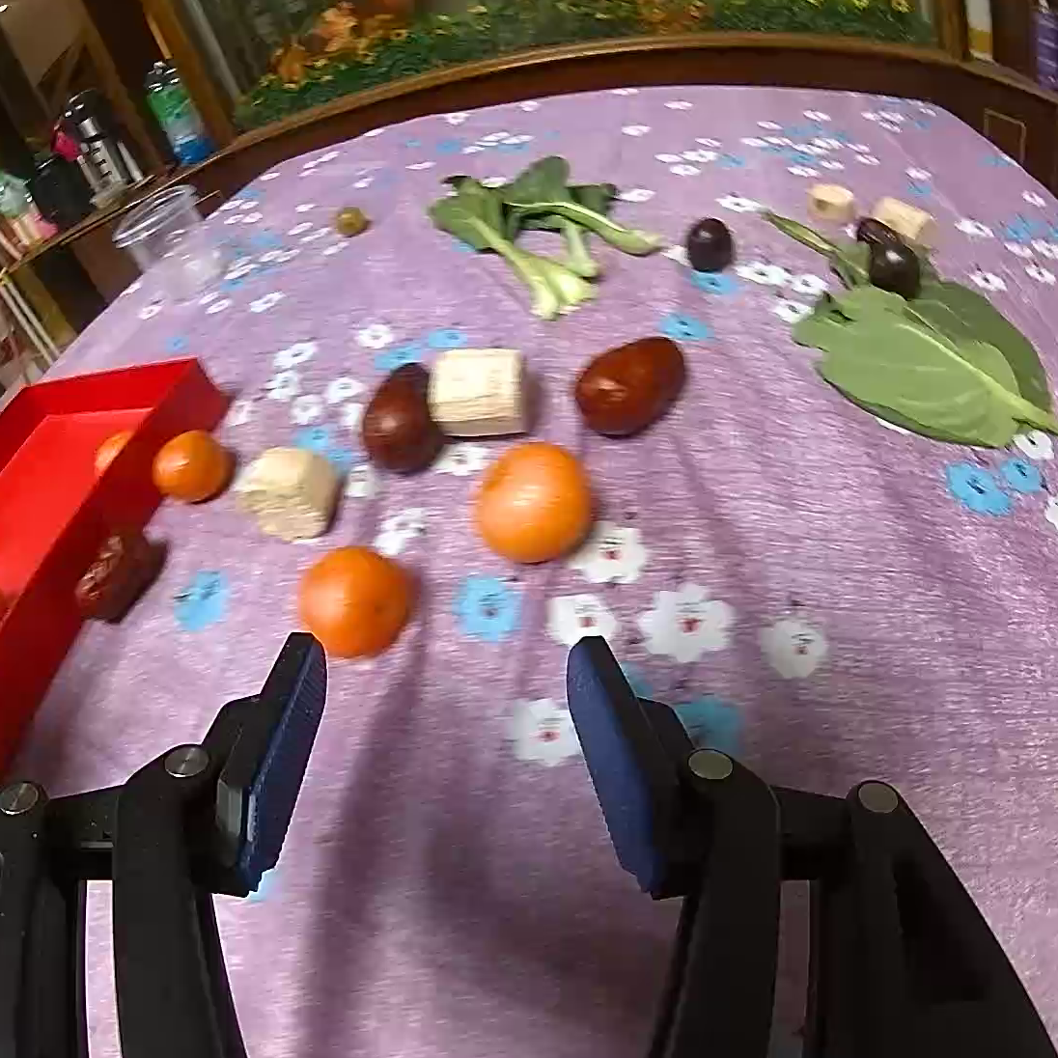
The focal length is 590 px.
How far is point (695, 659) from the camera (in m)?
0.143
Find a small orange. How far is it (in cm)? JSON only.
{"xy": [354, 601], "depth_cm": 15.9}
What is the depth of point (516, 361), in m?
0.201
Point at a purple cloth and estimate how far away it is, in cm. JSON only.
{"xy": [885, 598], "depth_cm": 13.2}
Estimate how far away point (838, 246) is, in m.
0.233
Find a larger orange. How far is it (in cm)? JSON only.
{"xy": [532, 500], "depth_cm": 16.1}
